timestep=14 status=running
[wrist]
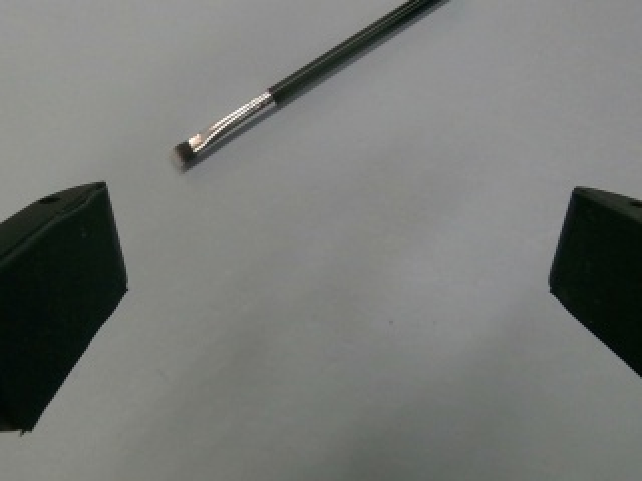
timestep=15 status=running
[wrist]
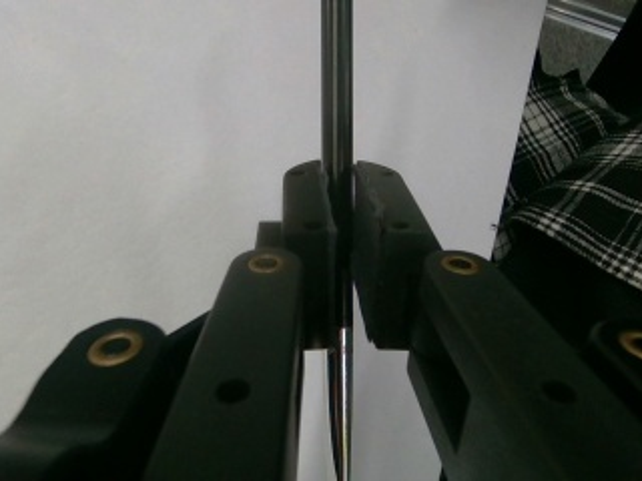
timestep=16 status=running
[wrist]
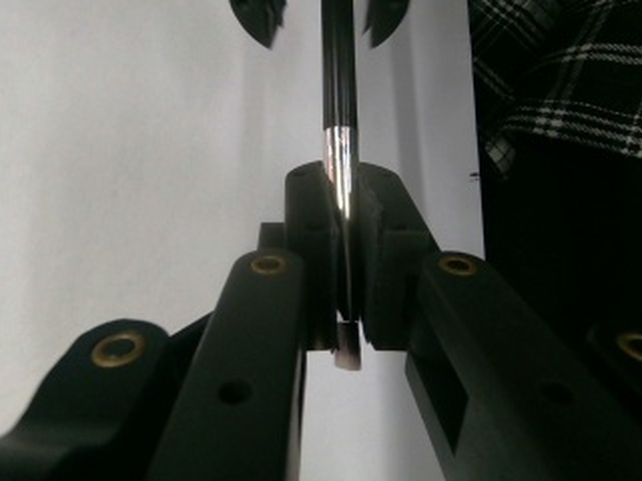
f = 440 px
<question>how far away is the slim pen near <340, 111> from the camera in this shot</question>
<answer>Approx. 9.9 centimetres.</answer>
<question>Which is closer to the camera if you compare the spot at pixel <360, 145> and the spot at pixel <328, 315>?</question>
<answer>The spot at pixel <328, 315>.</answer>
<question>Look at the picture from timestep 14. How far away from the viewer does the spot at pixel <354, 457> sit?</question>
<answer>Approx. 15.2 centimetres.</answer>
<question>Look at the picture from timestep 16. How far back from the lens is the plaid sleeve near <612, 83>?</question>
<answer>Approx. 17.2 centimetres.</answer>
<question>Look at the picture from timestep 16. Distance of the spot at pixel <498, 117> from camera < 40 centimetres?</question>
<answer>Yes.</answer>
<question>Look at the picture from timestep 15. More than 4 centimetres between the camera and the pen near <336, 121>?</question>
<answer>Yes.</answer>
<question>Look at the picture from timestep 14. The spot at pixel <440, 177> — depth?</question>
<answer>Approx. 17.8 centimetres.</answer>
